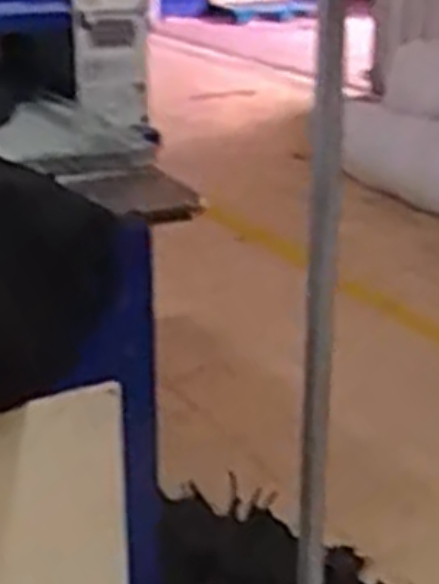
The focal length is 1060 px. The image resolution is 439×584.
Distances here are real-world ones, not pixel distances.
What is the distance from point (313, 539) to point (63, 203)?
839 mm

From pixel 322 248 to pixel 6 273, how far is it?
622 mm

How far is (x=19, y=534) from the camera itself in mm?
1595

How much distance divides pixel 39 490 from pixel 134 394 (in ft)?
0.697

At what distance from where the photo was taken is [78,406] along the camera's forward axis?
1552mm

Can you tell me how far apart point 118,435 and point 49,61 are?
1.769 feet

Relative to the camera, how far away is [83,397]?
1.542 m

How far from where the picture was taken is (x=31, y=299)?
0.928 meters

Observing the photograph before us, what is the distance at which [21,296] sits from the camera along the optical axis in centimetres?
91.8

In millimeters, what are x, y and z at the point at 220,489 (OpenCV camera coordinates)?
(5, 548, 2940)

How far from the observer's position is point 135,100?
4.761 feet

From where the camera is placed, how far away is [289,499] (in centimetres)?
269.6

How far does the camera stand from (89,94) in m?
1.413

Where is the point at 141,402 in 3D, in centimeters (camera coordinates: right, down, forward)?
(-11.3, 16.0, 154.4)

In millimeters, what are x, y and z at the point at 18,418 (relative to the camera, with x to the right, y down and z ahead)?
(-270, 170, 1440)

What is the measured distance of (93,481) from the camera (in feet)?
5.174
